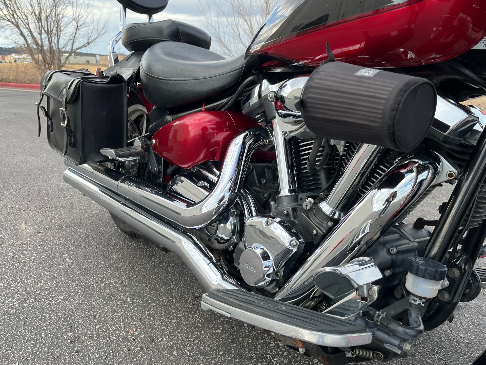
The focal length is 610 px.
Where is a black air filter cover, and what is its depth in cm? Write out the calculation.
Location: (368, 105)
Opposite edges: (302, 97), (433, 115)
Size in the image = sqrt((433 - 302)**2 + (115 - 97)**2) = 132 px
Actual size ~ 21.4 cm
Distance from the camera = focal length * actual size / size in the image = 610 * 21.4 / 132 = 98.9 cm
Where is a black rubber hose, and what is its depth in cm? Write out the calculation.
Location: (400, 326)
Opposite edges: (368, 317), (423, 325)
Size in the image = sqrt((423 - 368)**2 + (325 - 317)**2) = 56 px
Actual size ~ 10.0 cm
Distance from the camera = focal length * actual size / size in the image = 610 * 10.0 / 56 = 108.9 cm
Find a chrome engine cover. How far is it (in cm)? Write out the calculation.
Location: (219, 227)
Opposite edges: (178, 175), (233, 243)
Size in the image = sqrt((233 - 178)**2 + (243 - 175)**2) = 87 px
Actual size ~ 21.0 cm
Distance from the camera = focal length * actual size / size in the image = 610 * 21.0 / 87 = 147.2 cm
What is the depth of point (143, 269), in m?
1.777
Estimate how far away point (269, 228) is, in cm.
124.4
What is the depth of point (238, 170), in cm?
135.8
